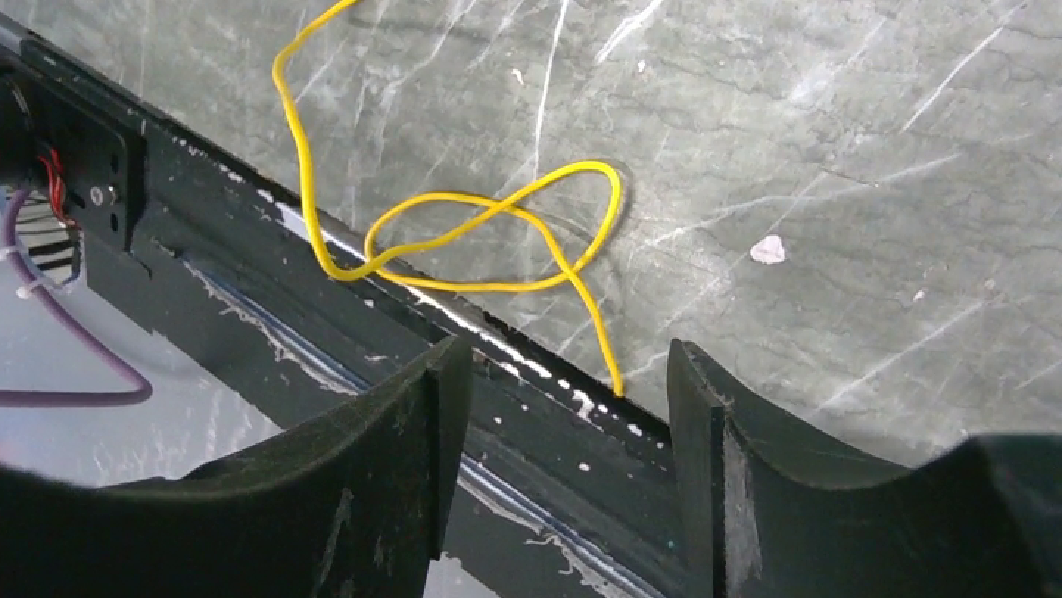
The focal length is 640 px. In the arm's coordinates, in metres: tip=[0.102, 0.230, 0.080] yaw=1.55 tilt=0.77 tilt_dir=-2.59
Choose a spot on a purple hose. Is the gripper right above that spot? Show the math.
Purple hose: pixel (80, 401)
Spot straight below the gripper: (681, 285)
Offset right in the image ~ -0.258 m
Offset up in the image ~ -0.068 m
Image right, in the arm's axes = (cos(yaw), sin(yaw)) = (cos(1.55), sin(1.55)) = (0.021, 1.000)
Image up, in the arm's axes = (-sin(yaw), cos(yaw)) = (-1.000, 0.021)
Move = offset right * image right + offset up * image up = -0.258 * (0.021, 1.000) + (-0.068) * (-1.000, 0.021) = (0.063, -0.259) m
Goal = tip + move = (0.102, 0.230) + (0.063, -0.259) = (0.165, -0.029) m
Length of the move = sqrt(0.063**2 + (-0.259)**2) = 0.267 m
Lined up (within 0.02 m)? 0.267 >= 0.02, so no
